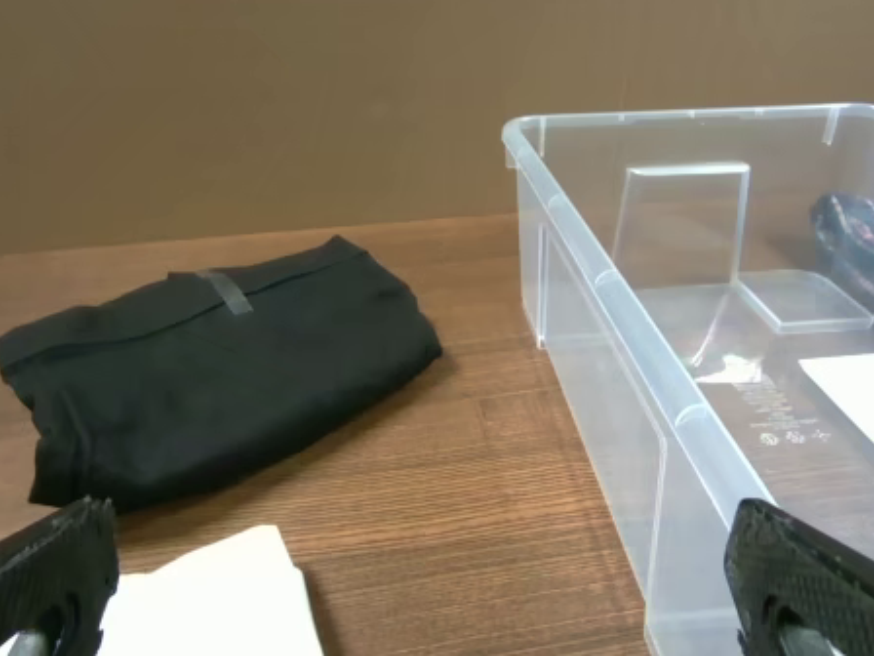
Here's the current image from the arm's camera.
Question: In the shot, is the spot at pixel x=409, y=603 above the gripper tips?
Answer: no

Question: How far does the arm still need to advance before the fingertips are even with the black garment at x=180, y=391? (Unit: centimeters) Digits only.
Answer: 21.6

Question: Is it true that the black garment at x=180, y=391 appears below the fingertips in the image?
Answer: no

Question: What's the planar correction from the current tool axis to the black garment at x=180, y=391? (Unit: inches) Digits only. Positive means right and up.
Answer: [-5.3, -4.7]

